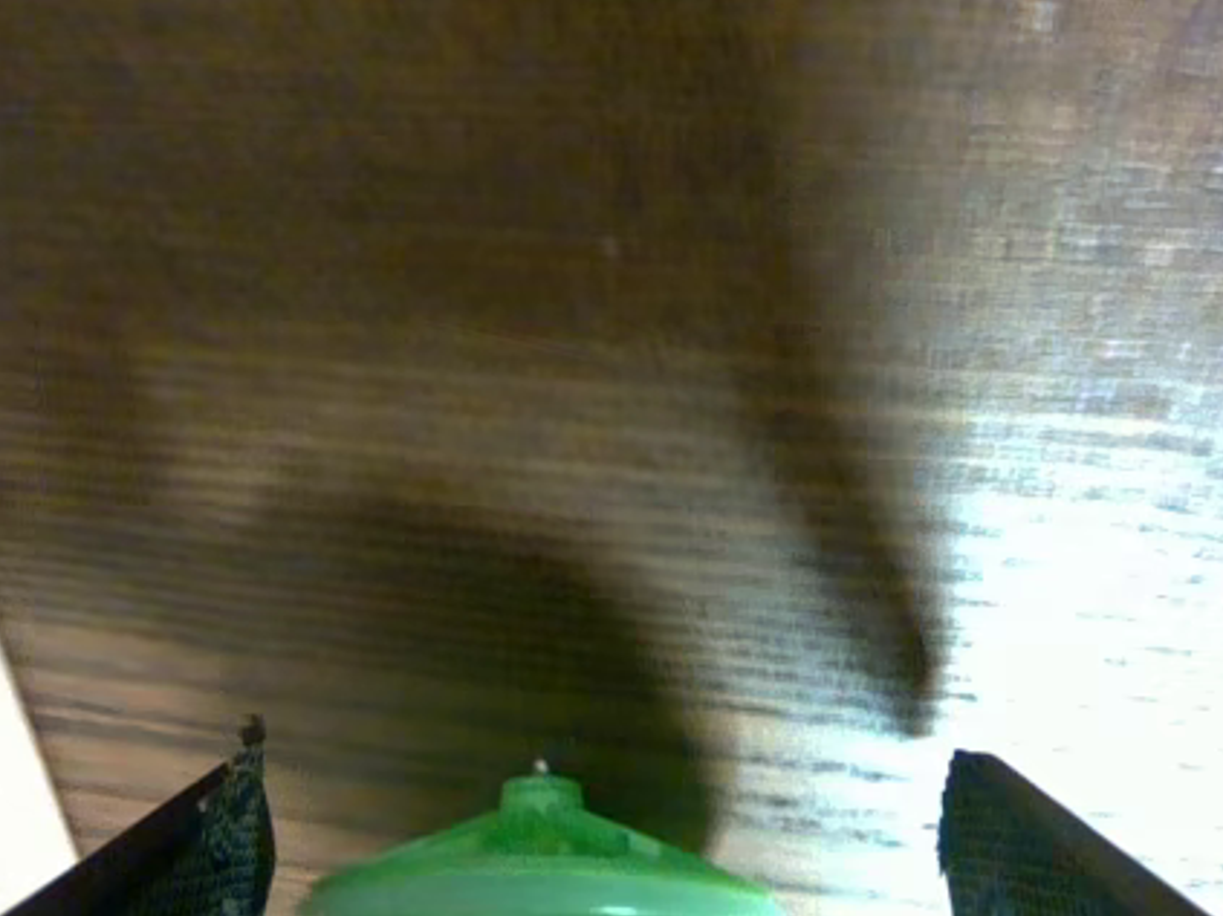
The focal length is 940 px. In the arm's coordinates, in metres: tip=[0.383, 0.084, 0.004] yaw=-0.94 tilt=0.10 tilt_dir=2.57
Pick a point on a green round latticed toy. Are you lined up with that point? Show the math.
Green round latticed toy: at (536, 902)
Where the gripper would land: (579, 811)
Offset right in the image ≈ -0.002 m
Offset up in the image ≈ 0.004 m
Image right, in the arm's axes = (cos(yaw), sin(yaw)) = (cos(-0.94), sin(-0.94)) = (0.590, -0.808)
Image up, in the arm's axes = (-sin(yaw), cos(yaw)) = (0.808, 0.590)
Move = offset right * image right + offset up * image up = -0.002 * (0.590, -0.808) + 0.004 * (0.808, 0.590) = (0.002, 0.004) m
Goal = tip + move = (0.383, 0.084) + (0.002, 0.004) = (0.385, 0.088) m
Distance to move = sqrt(0.002^2 + 0.004^2) = 0.004 m
Lined up (within 0.02 m)? 0.004 < 0.02, so yes
